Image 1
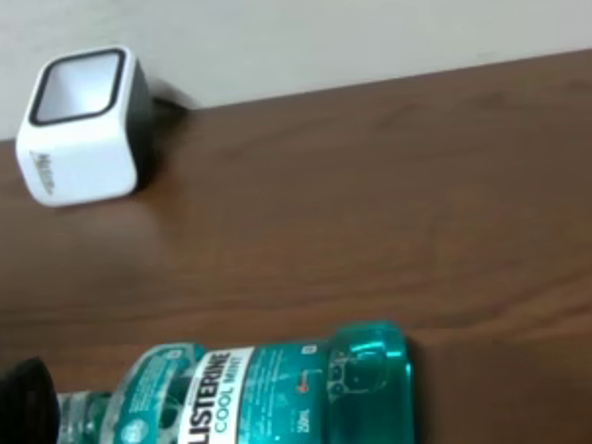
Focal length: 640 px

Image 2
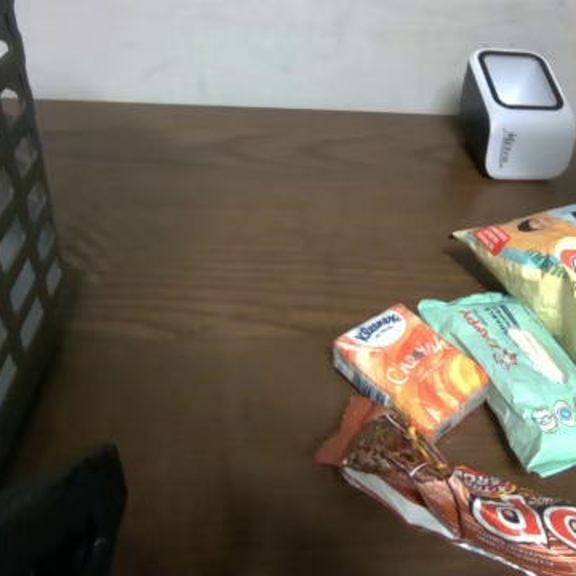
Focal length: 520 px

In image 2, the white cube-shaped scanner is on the right.
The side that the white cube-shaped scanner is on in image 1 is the left.
